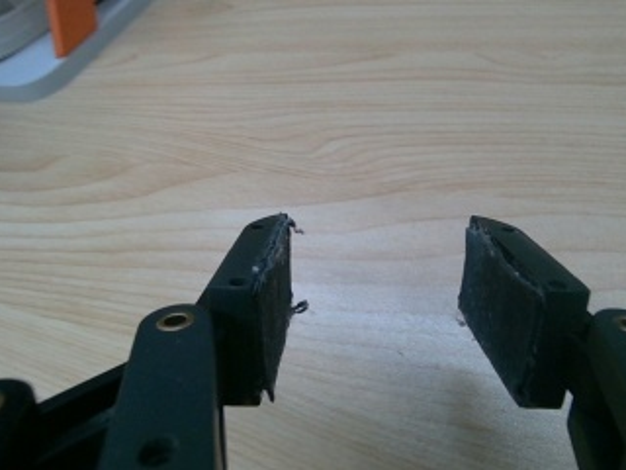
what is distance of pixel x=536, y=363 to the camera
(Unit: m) 0.074 metres
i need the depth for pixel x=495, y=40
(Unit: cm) 21.7 centimetres
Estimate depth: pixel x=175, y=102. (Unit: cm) 24.4 centimetres
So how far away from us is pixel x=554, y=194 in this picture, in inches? 6.1 inches
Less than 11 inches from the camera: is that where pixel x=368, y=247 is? yep
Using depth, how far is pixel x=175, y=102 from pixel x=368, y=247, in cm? 15.2 centimetres
